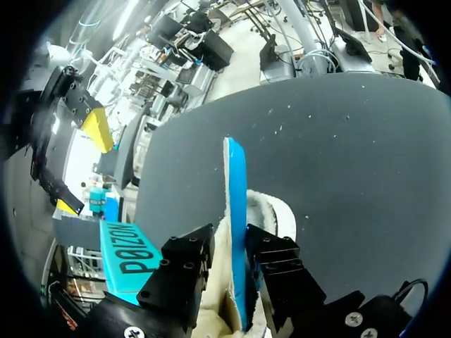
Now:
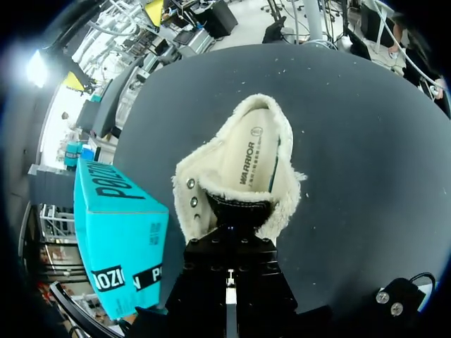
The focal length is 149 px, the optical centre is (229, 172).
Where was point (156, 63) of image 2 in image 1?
[166, 105]
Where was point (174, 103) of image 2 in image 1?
[177, 173]
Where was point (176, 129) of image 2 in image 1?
[183, 205]
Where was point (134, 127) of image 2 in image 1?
[148, 191]
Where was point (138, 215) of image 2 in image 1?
hidden
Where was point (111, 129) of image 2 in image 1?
[131, 179]
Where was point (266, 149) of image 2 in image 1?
hidden
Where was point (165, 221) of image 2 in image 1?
hidden
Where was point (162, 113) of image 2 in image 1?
[169, 182]
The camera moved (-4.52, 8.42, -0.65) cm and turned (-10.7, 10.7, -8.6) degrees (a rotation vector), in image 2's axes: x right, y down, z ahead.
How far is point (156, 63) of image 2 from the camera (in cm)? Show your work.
In image 1: (166, 105)
Lens distortion: too large to triangulate
Estimated depth ≈ 204.6 cm
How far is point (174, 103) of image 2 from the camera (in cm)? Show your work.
In image 1: (177, 173)
Lens distortion: too large to triangulate
Estimated depth ≈ 30.8 cm
